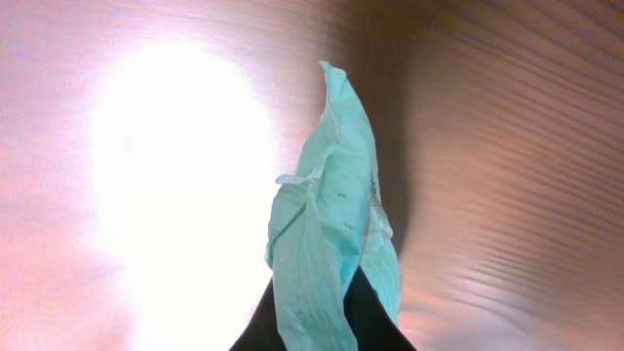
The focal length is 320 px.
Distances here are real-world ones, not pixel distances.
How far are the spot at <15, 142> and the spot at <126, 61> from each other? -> approximately 65 millimeters
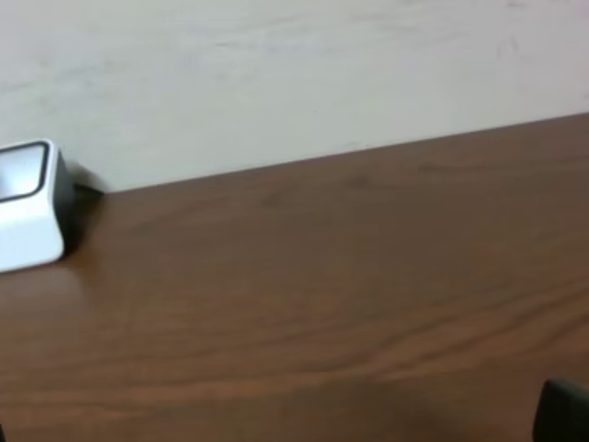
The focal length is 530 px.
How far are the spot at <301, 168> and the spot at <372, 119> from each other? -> approximately 96 millimeters
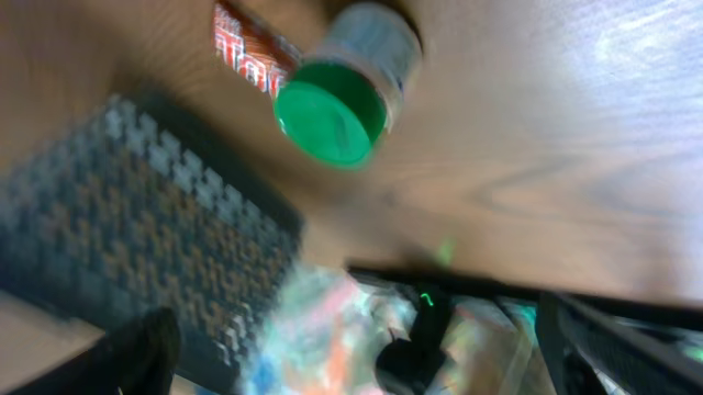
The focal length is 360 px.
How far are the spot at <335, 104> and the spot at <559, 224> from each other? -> approximately 232 millimeters
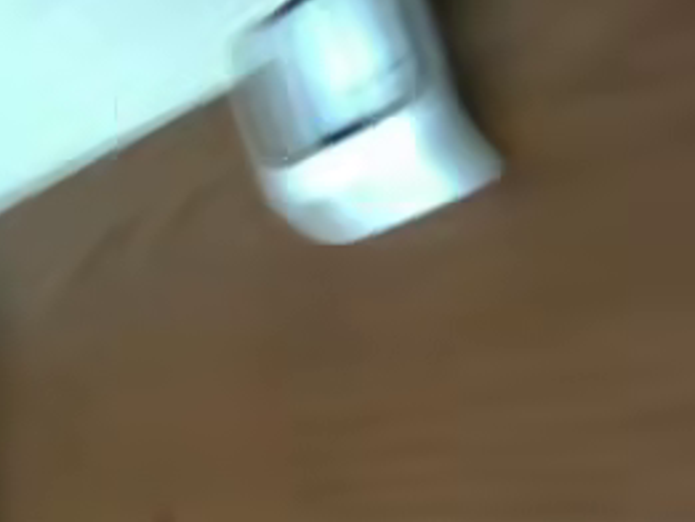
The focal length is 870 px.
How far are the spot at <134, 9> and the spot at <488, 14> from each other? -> approximately 212 millimeters
